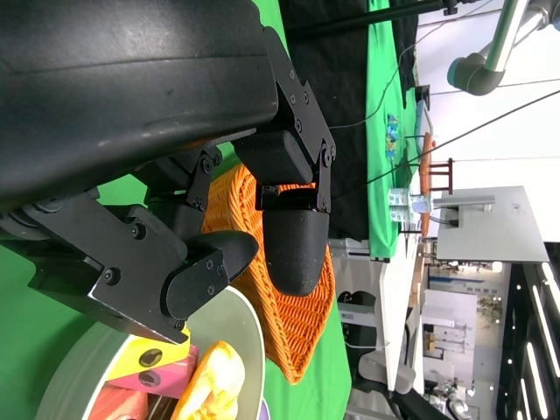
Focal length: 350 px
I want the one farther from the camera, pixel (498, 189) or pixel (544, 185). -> pixel (544, 185)
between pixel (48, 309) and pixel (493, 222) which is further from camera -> pixel (493, 222)
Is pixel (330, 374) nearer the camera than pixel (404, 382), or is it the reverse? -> pixel (330, 374)
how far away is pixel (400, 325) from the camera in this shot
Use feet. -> 4.8 feet
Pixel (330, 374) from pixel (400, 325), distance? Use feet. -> 2.7 feet
